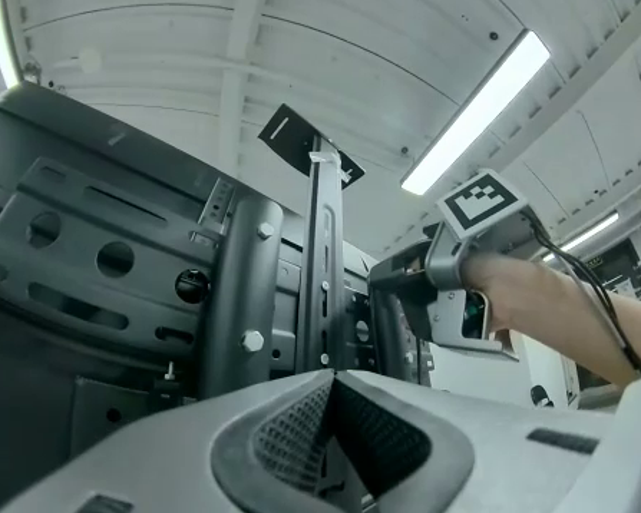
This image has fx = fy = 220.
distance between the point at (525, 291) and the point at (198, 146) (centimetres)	206.8
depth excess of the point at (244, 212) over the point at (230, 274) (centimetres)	3.0
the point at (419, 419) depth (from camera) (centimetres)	5.7
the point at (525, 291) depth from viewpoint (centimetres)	11.9
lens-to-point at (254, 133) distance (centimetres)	152.9
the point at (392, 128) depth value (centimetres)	142.6
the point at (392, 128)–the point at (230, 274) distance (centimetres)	169.7
